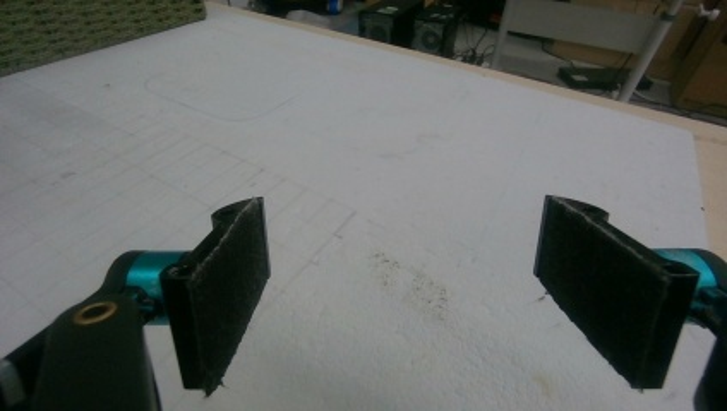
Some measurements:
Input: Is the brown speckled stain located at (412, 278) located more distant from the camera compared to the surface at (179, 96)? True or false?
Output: false
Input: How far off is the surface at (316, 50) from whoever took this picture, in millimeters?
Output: Depth: 442 mm.
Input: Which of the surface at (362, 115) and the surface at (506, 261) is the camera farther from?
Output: The surface at (362, 115) is deeper.
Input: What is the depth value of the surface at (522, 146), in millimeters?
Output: That's 303 mm.
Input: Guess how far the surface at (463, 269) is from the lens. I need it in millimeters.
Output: About 206 mm.
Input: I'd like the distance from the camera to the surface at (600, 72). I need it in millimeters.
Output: 1983 mm or so.
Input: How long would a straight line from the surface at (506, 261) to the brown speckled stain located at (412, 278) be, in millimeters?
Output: roughly 57 mm
